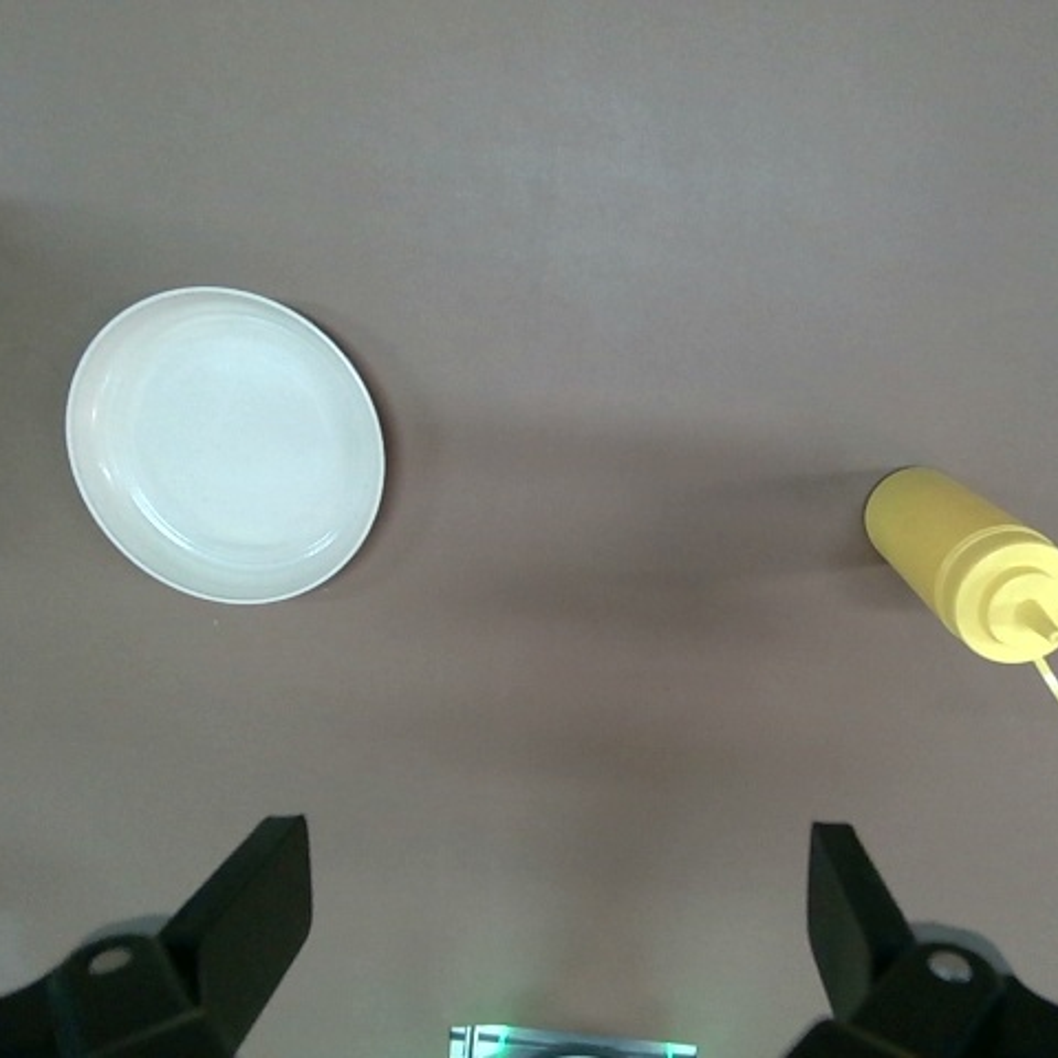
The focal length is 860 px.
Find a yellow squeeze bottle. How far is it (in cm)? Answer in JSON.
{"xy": [997, 583], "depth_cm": 38.9}
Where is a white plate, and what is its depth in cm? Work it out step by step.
Position in the image: (228, 461)
Edges: (106, 327), (343, 564)
Apparent size = √((343 − 106)² + (564 − 327)²) = 335 px
True size ≈ 20.0 cm
Distance from the camera = focal length × true size / apparent size = 860 × 20.0 / 335 = 51.3 cm
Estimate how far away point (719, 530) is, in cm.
55.9
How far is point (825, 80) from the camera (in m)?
0.49
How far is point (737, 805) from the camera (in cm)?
61.5
